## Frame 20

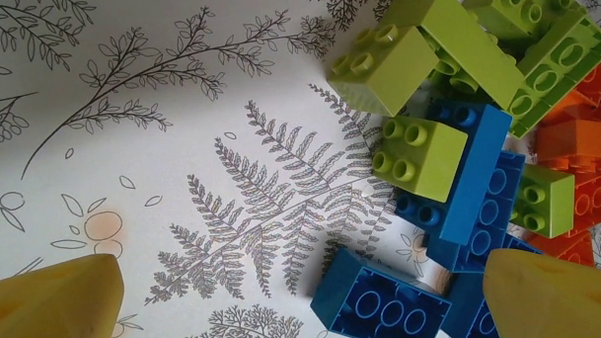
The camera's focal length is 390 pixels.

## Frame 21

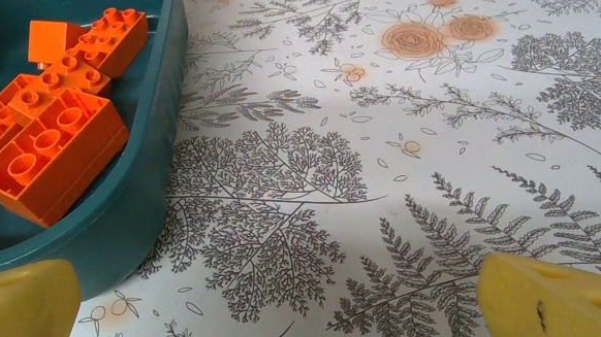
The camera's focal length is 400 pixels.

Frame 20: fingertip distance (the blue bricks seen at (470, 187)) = 10.9 centimetres
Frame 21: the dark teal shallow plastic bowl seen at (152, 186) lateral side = Left
